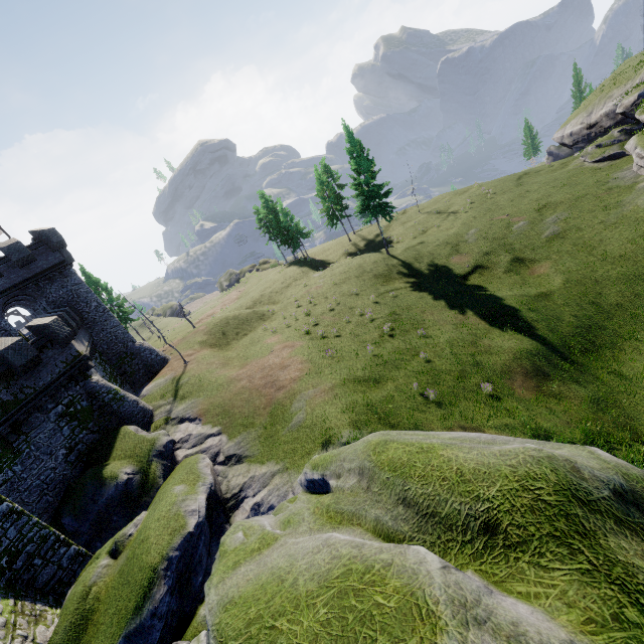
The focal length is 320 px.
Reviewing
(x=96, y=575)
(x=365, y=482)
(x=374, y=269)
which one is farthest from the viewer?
(x=374, y=269)

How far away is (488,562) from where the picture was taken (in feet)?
7.02

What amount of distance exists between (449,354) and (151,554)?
19.0 meters

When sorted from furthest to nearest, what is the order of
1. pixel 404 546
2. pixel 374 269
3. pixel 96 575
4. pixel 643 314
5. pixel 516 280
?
pixel 374 269, pixel 516 280, pixel 643 314, pixel 96 575, pixel 404 546

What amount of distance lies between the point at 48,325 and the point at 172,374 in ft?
34.9

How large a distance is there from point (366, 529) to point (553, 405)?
742 inches

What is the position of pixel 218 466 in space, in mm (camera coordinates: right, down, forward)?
(-6121, 8569, 19109)

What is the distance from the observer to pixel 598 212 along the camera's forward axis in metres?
28.7

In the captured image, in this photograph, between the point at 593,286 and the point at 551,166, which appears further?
the point at 551,166

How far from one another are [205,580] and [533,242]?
116ft

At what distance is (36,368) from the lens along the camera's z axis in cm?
2009

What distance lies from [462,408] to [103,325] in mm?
32075

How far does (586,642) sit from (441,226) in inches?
1806

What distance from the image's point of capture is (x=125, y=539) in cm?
1414

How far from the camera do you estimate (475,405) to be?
17.6 m

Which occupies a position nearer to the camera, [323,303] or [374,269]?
[323,303]

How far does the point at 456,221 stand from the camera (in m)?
41.2

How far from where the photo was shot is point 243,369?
26.7m

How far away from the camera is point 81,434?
851 inches

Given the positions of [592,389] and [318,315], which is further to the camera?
[318,315]

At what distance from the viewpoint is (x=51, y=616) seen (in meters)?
12.8

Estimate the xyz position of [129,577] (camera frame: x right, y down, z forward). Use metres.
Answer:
(-7.11, 9.41, 11.88)

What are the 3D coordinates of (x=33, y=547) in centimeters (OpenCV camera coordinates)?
(-1251, 980, 1397)
